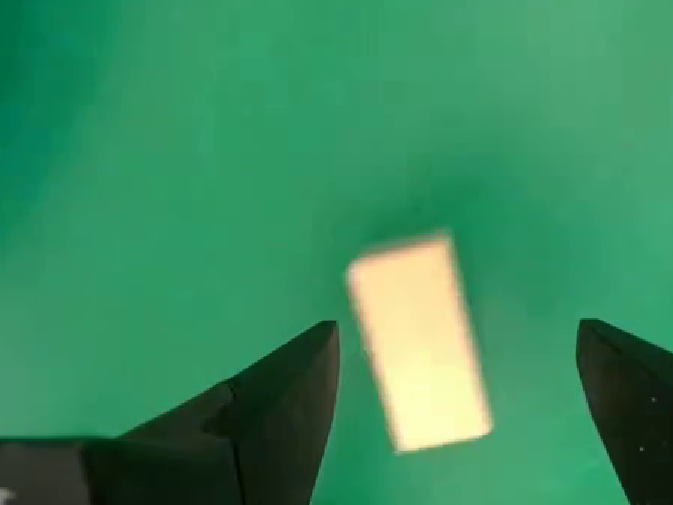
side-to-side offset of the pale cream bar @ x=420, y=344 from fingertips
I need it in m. left by 0.008 metres
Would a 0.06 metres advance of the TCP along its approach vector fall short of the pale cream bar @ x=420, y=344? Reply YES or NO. NO
